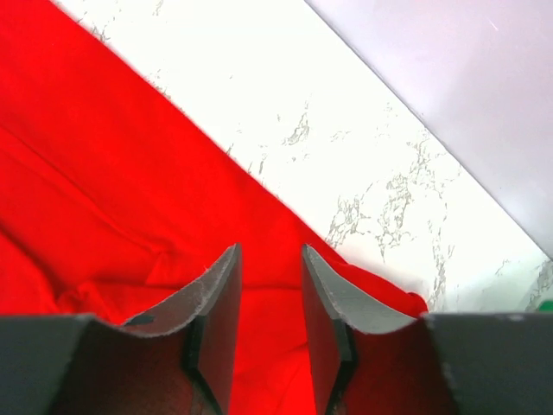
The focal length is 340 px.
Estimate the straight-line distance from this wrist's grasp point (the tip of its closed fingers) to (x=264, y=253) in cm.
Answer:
11.7

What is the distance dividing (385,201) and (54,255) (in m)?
0.262

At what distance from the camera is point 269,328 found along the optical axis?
26.1 cm

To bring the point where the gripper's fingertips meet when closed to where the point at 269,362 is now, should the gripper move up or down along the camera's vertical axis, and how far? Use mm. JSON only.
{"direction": "down", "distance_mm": 99}

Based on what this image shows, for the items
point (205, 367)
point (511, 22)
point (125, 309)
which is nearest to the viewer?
point (205, 367)

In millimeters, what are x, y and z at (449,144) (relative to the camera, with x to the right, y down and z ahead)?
(152, -55, 291)

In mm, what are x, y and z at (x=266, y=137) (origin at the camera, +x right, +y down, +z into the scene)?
(-7, -57, 273)

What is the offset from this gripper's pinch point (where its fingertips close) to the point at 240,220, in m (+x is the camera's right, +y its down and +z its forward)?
(-0.025, -0.012, 0.116)

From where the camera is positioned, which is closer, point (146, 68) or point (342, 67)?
point (146, 68)

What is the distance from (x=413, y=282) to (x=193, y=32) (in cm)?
27.4

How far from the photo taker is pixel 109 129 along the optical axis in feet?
0.828

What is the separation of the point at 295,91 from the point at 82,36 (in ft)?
0.547

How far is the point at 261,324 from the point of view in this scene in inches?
10.25

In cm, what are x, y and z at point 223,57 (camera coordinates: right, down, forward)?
(-4.1, -12.1, 27.0)

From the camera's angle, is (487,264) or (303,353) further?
(487,264)

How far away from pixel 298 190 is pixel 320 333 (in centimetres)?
18.7

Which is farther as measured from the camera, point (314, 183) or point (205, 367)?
point (314, 183)

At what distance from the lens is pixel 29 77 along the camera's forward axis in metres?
0.245

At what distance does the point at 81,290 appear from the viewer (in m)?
0.246

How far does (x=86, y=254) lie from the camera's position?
24.8 cm

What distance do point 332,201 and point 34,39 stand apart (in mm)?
256

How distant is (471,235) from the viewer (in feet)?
0.971

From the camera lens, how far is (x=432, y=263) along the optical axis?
0.290 meters

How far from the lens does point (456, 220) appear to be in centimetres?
29.5

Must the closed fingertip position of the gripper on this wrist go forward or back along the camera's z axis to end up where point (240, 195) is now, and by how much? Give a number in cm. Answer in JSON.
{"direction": "forward", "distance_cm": 11.7}

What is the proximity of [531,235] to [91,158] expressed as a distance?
1.238 feet

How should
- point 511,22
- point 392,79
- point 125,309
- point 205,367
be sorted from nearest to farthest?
point 205,367 < point 511,22 < point 125,309 < point 392,79
